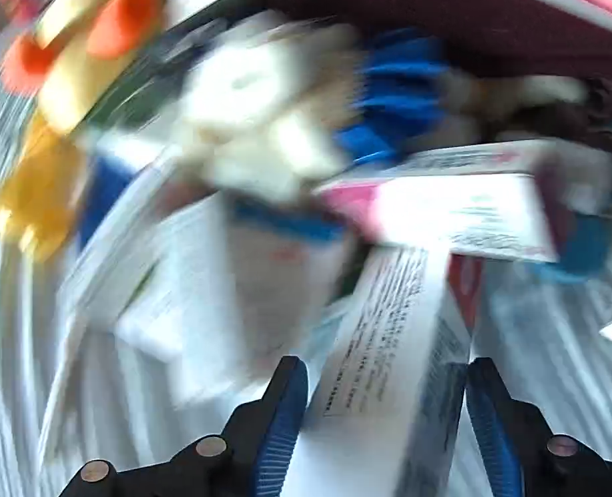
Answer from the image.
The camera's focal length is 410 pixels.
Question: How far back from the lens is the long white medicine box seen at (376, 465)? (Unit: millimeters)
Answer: 87 mm.

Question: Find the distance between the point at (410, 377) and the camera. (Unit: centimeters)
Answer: 10.1 cm.

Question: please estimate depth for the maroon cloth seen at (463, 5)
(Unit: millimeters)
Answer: 154 mm.

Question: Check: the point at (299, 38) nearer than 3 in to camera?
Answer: No.

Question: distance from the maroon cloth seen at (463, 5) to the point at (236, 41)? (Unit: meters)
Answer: 0.103 m.

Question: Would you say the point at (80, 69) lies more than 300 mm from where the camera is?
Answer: No.

